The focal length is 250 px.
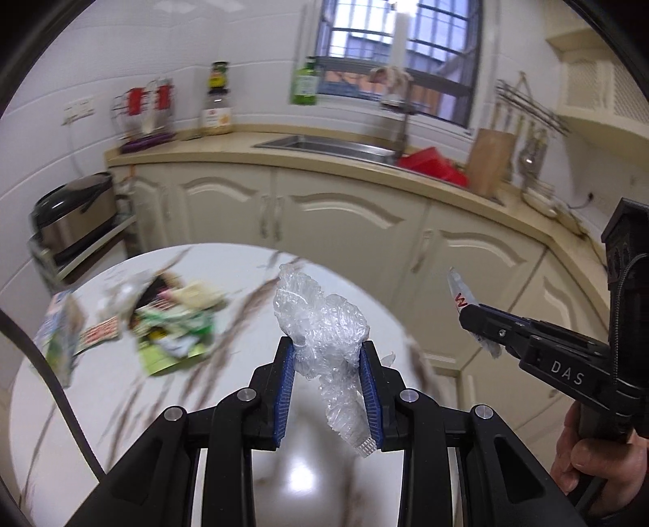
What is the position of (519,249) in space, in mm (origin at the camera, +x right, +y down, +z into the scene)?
(643, -122, 672)

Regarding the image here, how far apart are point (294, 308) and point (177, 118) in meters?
1.389

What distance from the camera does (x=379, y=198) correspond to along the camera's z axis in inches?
27.80

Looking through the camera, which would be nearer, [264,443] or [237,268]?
[264,443]

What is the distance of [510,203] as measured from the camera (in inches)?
30.41

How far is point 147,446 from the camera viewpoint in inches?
1.92

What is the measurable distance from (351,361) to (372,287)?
806 mm

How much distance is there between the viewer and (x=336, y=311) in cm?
12.5

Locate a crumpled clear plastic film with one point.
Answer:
[324,320]

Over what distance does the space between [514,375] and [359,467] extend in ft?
2.357

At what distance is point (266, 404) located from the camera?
7.4cm

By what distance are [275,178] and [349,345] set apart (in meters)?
0.729

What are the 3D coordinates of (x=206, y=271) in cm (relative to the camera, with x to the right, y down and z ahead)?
(-21.2, -2.6, 43.1)

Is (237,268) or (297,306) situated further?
(237,268)

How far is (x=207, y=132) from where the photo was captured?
3.364 ft

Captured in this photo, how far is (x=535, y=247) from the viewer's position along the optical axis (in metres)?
0.642

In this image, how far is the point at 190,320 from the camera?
0.320m
